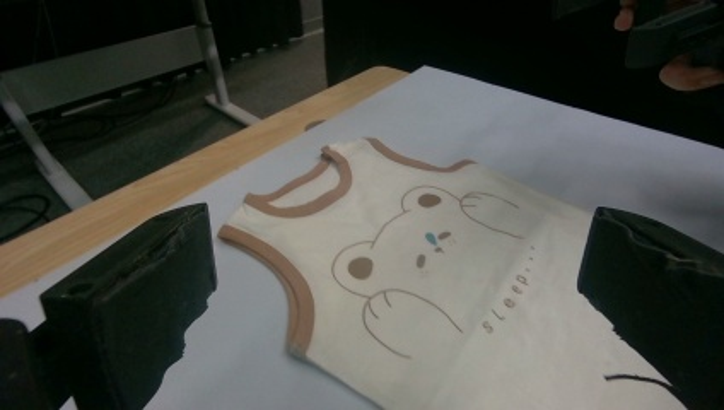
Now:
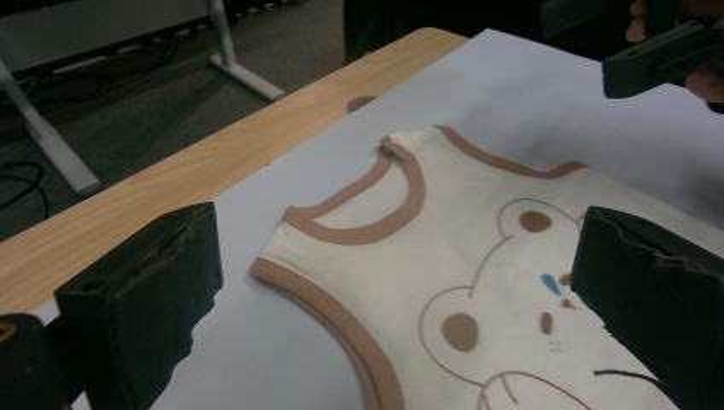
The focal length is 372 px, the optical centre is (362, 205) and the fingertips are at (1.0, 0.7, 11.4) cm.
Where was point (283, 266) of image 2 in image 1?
[241, 229]
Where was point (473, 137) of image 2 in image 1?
[395, 145]
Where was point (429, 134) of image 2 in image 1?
[360, 143]
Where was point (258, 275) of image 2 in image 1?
[223, 236]
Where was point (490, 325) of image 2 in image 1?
[382, 263]
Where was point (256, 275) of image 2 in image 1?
[222, 236]
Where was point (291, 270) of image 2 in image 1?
[246, 232]
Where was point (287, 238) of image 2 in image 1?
[246, 213]
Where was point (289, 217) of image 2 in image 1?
[248, 200]
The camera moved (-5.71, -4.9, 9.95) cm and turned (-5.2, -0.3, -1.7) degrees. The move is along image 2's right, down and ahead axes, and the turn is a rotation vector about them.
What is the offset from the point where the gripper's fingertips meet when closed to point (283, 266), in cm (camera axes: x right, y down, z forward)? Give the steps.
Same point in image 1: (241, 229)
Lens distortion: small
With the camera's turn undone = (241, 229) rotated by (5.2, 0.3, 1.7) degrees = (243, 192)
Shift in y = 192 - 266 = -74 px
Pixels from centre = 192 - 205 = -13 px
Depth = (focal length * move down - pixels from centre * move ahead) / shift = (372 * (-4.9) - (-13) * 9.95) / (-74) = (-1822.8 - (-129.35)) / (-74) = -1693.45 / (-74) = 22.9 cm
Right of the camera = (x - centre x) * depth / focal length = (283 - 362) * 22.9 / 372 = -4.9 cm
Down from the camera = (y - centre y) * depth / focal length = (266 - 205) * 22.9 / 372 = 3.8 cm
From the fingertips = (right, down, depth) - fingertips = (-4.9, 3.8, 22.9) - (1.0, 0.7, 11.4) = (-5.9, 3.1, 11.5) cm
Between the fingers? no
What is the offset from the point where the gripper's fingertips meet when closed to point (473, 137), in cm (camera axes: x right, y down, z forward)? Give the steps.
Same point in image 1: (395, 145)
Lens distortion: small
With the camera's turn undone = (395, 145) rotated by (5.2, 0.3, 1.7) degrees = (400, 111)
Shift in x = 400 - 473 = -73 px
Pixels from centre = 400 - 362 = 38 px
Depth = (focal length * move right - pixels from centre * move ahead) / shift = (372 * (-5.71) - 38 * 9.95) / (-73) = (-2124.12 - 378.1) / (-73) = -2502.22 / (-73) = 34.3 cm
Right of the camera = (x - centre x) * depth / focal length = (473 - 362) * 34.3 / 372 = 10.2 cm
Down from the camera = (y - centre y) * depth / focal length = (137 - 205) * 34.3 / 372 = -6.3 cm
From the fingertips = (right, down, depth) - fingertips = (10.2, -6.3, 34.3) - (1.0, 0.7, 11.4) = (9.2, -7.0, 22.9) cm
Between the fingers? no
